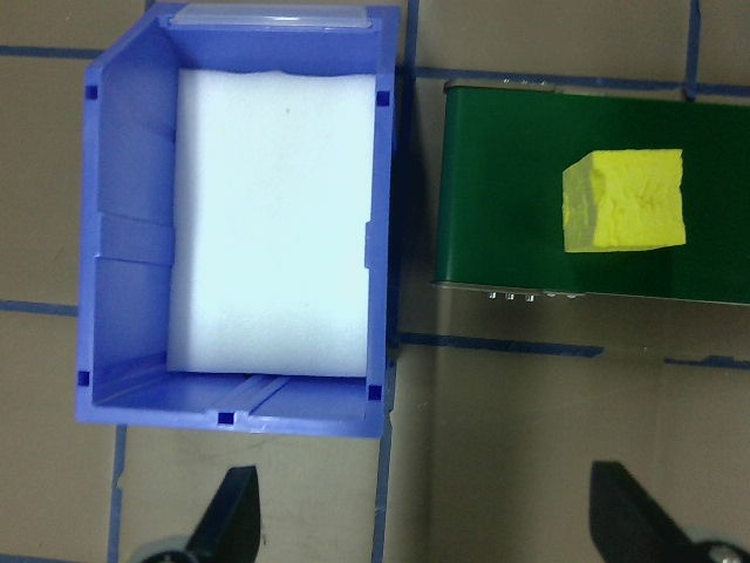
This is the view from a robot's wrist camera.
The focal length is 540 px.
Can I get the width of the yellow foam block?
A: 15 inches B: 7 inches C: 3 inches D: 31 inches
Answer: C
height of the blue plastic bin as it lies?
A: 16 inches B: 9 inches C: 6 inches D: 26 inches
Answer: C
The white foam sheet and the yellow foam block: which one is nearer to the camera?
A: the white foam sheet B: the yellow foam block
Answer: B
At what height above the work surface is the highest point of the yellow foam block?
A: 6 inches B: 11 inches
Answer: A
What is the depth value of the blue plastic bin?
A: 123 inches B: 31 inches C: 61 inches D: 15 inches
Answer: D
